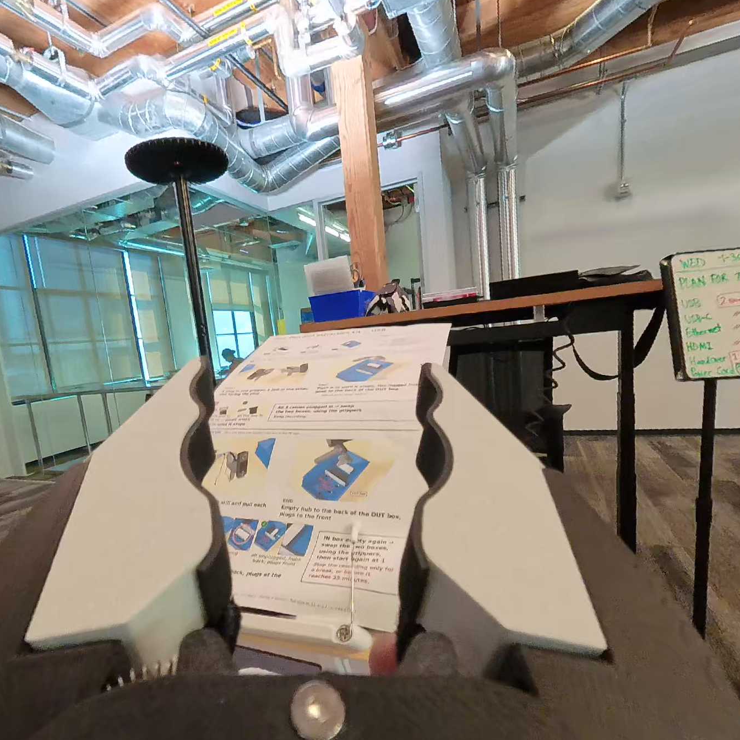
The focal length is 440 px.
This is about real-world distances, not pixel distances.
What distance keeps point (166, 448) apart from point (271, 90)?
398.7 cm

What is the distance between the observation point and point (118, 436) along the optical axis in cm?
9.0

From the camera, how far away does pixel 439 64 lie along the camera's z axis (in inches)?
112.17

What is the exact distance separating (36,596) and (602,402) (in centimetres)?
466.6

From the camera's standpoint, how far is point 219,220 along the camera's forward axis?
4.657 m

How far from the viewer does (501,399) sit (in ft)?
6.757

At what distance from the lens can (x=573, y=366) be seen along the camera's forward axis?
4235mm

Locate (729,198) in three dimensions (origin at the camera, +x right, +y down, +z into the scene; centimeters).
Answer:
(267.3, -125.7, 388.2)

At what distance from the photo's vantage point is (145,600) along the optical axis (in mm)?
58

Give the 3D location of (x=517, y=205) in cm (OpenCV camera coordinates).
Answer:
(121.4, -137.7, 415.3)

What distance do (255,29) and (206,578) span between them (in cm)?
316.8

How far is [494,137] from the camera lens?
3645 millimetres

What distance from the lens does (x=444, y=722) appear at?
4.7cm

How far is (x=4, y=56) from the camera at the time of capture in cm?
244.2

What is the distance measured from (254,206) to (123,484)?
437.9 centimetres

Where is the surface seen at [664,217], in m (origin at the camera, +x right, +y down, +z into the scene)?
(2.295, -1.175, 3.997)
